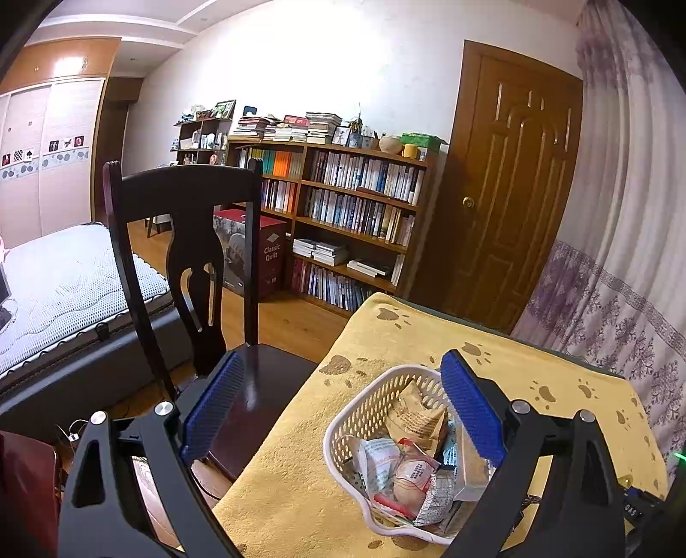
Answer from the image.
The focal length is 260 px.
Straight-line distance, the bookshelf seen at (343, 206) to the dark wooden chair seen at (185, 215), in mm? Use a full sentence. Going straight from the bookshelf seen at (343, 206) to the dark wooden chair seen at (185, 215) covers 1290 millimetres.
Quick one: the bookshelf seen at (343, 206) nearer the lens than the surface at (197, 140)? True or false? True
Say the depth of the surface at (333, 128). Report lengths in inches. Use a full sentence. The surface at (333, 128) lies at roughly 59.2 inches from the camera.
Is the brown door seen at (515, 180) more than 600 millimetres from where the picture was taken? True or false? True
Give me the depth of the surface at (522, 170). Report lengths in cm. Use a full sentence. The surface at (522, 170) appears at a camera distance of 123.5 centimetres.
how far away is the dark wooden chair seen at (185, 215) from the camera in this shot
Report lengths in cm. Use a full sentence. The range from the camera to the dark wooden chair seen at (185, 215) is 48.1 centimetres.
